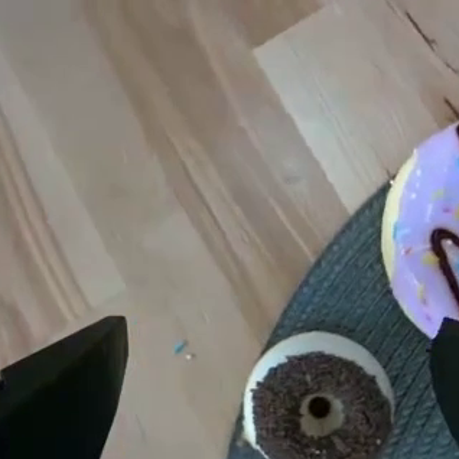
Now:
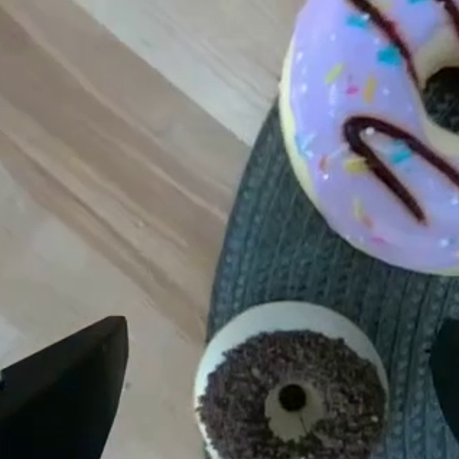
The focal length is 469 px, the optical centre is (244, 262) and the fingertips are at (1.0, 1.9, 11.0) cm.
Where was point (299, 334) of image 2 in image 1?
[346, 362]
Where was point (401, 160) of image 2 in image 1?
out of view
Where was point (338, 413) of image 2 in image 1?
[354, 428]
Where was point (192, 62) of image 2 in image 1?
[330, 139]
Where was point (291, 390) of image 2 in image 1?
[318, 402]
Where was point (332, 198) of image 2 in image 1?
[405, 277]
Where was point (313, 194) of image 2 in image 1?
[392, 270]
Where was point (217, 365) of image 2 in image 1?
[278, 363]
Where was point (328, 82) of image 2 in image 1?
[431, 199]
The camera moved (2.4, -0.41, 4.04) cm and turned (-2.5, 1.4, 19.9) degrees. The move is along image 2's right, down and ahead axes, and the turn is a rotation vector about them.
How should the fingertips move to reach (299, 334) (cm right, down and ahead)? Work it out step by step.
In image 1: (346, 362)
Lens distortion: small
Without the rotation = (346, 362) rotated by (2.5, -1.4, -19.9) degrees = (358, 303)
Disparity in x = 358 - 299 = 59 px
Pixels from centre = 358 - 244 = 114 px
Depth = (focal length * move right - pixels from centre * move ahead) / disparity = (469 * 2.4 - 114 * 4.04) / 59 = (1125.6 - 460.56) / 59 = 665.04 / 59 = 11.3 cm
Right of the camera = (x - centre x) * depth / focal length = (299 - 244) * 11.3 / 469 = 1.3 cm
Down from the camera = (y - centre y) * depth / focal length = (334 - 262) * 11.3 / 469 = 1.7 cm
From the fingertips = (right, down, depth) - fingertips = (1.3, 1.7, 11.3) - (1.0, 1.9, 11.0) = (0.3, -0.2, 0.3) cm
Between the fingers? yes
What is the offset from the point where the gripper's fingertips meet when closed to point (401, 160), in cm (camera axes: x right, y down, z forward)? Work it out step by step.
In image 1: out of view, so can't triangulate
Estimated depth ≈ 9.8 cm
Right of the camera = (x - centre x) * depth / focal length = (401 - 244) * 9.8 / 469 = 3.3 cm
Down from the camera = (y - centre y) * depth / focal length = (160 - 262) * 9.8 / 469 = -2.1 cm
From the fingertips = (right, down, depth) - fingertips = (3.3, -2.1, 9.8) - (1.0, 1.9, 11.0) = (2.3, -4.0, -1.2) cm
Between the fingers? no
